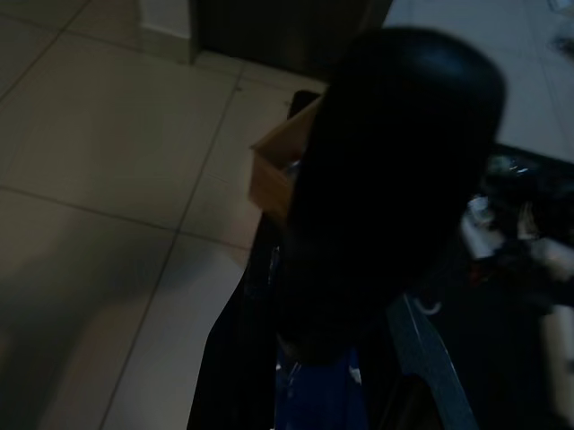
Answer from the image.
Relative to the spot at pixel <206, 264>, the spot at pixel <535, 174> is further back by 16.9 centimeters.
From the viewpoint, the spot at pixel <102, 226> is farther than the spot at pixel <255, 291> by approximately 73.1 centimeters.
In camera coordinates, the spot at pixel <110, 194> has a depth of 83.6 centimeters.
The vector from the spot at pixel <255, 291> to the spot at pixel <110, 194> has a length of 86.5 centimeters.
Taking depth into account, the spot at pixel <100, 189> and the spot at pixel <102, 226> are 9.3 centimeters apart.
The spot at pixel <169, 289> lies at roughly 76.9 centimeters from the camera.
